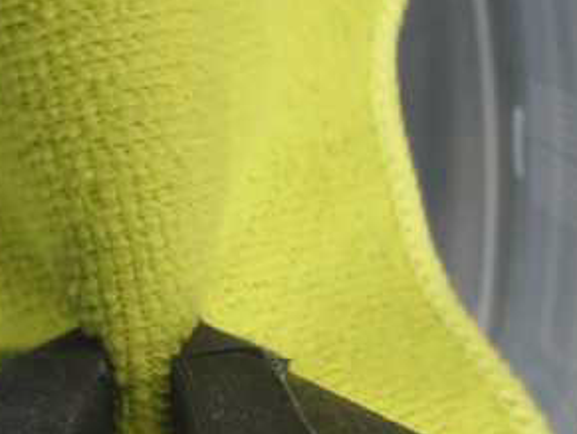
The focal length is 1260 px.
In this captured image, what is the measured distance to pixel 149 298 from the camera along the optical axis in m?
0.138

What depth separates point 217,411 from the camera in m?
0.118

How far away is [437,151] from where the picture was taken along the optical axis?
357 mm

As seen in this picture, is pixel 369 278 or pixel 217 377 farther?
pixel 369 278

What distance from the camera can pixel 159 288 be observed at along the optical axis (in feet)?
0.454

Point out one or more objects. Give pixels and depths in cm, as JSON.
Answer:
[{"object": "yellow towel", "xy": [96, 115], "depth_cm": 13.4}]

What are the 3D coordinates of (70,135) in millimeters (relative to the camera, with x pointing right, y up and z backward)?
(-23, 9, -134)

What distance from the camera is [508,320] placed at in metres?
0.359

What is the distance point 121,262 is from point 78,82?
0.066 ft

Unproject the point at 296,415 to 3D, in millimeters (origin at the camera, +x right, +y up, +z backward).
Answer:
(1, -18, -116)

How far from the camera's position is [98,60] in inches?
5.24

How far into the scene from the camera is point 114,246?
0.447 feet

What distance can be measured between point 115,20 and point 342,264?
61mm

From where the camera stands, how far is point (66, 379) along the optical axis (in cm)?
12.5
